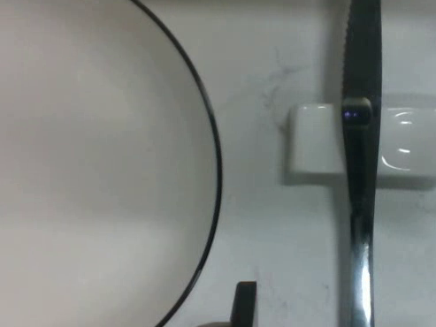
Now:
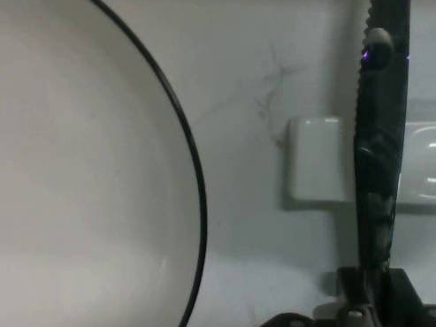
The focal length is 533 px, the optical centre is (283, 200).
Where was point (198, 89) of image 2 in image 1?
[216, 84]
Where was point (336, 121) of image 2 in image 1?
[327, 108]
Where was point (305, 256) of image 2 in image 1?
[302, 223]
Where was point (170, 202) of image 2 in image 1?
[191, 175]
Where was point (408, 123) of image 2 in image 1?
[384, 107]
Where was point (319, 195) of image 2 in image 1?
[313, 168]
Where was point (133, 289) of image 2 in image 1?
[157, 249]
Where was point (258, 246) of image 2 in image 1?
[263, 214]
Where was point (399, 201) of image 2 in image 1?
[379, 173]
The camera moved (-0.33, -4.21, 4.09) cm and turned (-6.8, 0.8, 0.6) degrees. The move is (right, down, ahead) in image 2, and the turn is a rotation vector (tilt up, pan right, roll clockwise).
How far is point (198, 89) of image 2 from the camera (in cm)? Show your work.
Same point in image 1: (216, 84)
Lens distortion: small
With the camera's turn undone = (216, 84) rotated by (6.8, -0.8, -0.6) degrees = (204, 16)
Shift in y = 16 - 89 = -73 px
Pixels from centre = 16 - 200 = -184 px
Depth = (focal length * move down - pixels from centre * move ahead) / shift = (533 * (-4.21) - (-184) * 4.09) / (-73) = (-2243.93 - (-752.56)) / (-73) = -1491.37 / (-73) = 20.4 cm
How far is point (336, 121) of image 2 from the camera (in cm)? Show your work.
Same point in image 1: (327, 108)
Lens distortion: small
With the camera's turn undone = (327, 108) rotated by (6.8, -0.8, -0.6) degrees = (319, 41)
Shift in y = 41 - 121 = -80 px
Pixels from centre = 41 - 200 = -159 px
Depth = (focal length * move down - pixels from centre * move ahead) / shift = (533 * (-4.21) - (-159) * 4.09) / (-80) = (-2243.93 - (-650.31)) / (-80) = -1593.62 / (-80) = 19.9 cm
